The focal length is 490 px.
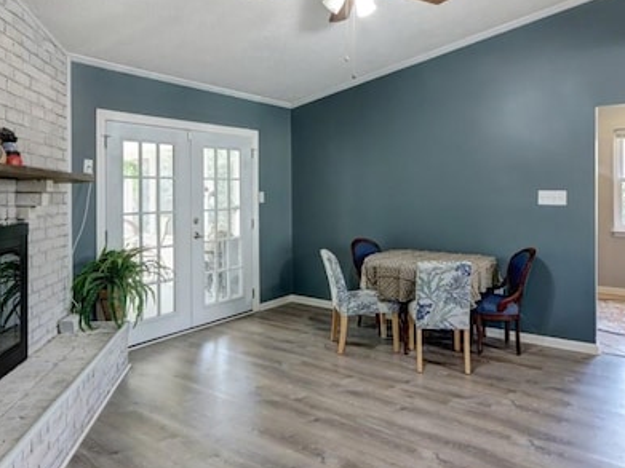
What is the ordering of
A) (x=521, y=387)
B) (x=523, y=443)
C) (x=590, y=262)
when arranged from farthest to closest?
(x=590, y=262), (x=521, y=387), (x=523, y=443)

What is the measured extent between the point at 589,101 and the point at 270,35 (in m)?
2.69

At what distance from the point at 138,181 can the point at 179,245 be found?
0.74m

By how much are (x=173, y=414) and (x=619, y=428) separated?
2593 millimetres

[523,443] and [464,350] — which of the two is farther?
[464,350]

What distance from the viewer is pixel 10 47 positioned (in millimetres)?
2778

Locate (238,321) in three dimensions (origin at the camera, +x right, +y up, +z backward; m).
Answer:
(-0.77, -0.90, -5.19)

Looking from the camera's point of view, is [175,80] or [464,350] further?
[175,80]

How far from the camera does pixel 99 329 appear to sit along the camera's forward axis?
3630mm

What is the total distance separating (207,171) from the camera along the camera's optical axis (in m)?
4.93

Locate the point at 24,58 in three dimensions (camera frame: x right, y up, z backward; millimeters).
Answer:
(-1815, 1113, -2976)

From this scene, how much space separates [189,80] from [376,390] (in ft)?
10.7

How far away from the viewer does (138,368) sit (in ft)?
12.7

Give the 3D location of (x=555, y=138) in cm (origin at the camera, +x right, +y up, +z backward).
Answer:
(210, 84, -415)

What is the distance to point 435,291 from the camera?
3.64m

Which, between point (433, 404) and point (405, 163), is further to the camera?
point (405, 163)

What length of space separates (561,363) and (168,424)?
2951mm

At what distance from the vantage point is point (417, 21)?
388 cm

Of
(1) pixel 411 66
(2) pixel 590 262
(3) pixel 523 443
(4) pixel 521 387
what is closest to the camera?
(3) pixel 523 443

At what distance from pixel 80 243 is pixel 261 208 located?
216cm

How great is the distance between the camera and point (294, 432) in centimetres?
285

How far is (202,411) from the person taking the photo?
10.2 ft

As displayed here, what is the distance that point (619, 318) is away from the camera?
5.18 meters
